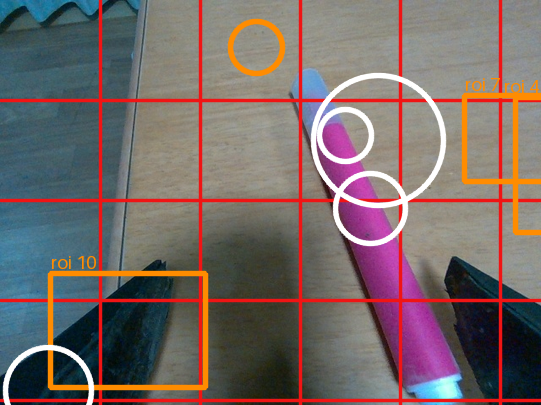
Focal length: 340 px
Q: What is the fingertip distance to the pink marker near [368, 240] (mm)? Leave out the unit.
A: 26
